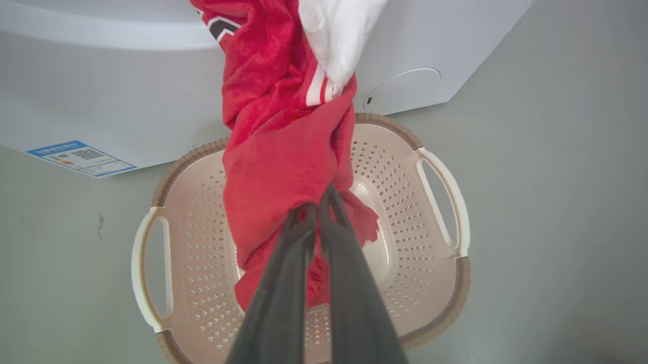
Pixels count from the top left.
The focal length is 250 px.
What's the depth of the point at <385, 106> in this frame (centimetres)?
roughly 39.2 cm

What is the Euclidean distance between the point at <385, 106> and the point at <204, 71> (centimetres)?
roughly 26.2 cm

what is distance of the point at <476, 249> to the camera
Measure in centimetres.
roughly 38.7 cm

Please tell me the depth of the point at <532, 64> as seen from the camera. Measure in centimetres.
roughly 50.5 cm

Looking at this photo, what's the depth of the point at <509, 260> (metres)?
roughly 0.383 m

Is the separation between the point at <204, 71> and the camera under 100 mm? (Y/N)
N

